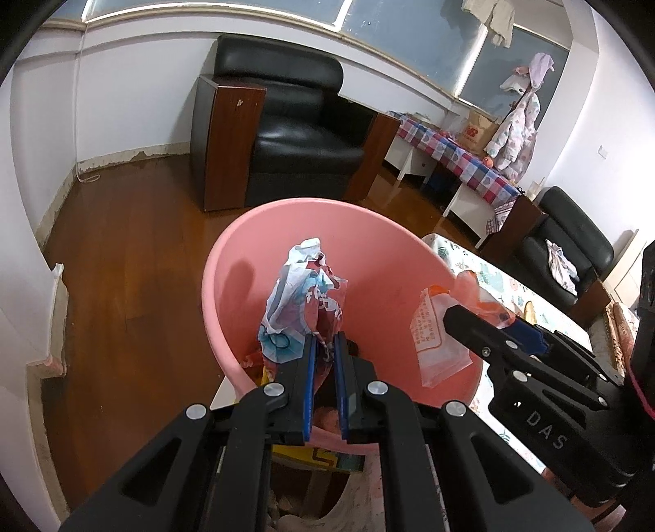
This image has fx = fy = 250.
Which one's nearer, pixel (506, 415) or the wooden floor at pixel (136, 262)? -> Pixel (506, 415).
Which one's nearer, pixel (357, 417) or the pink plastic basin at pixel (245, 262)? -> Pixel (357, 417).
Which one's nearer, pixel (423, 189) or pixel (495, 313)? -> Pixel (495, 313).
Which one's nearer, pixel (224, 108) or pixel (428, 318)? -> Pixel (428, 318).
Report the depth value at pixel (416, 406). -> 2.7 inches.
what's the real distance the wooden floor at pixel (136, 262) to the pink plastic basin at pixel (245, 262) -> 30.7 inches.
I want to know how far pixel (495, 313) is from pixel (224, 108). -> 35.9 inches.
Between pixel (428, 318) and pixel (416, 406), what's the distance? -> 3.5 inches.
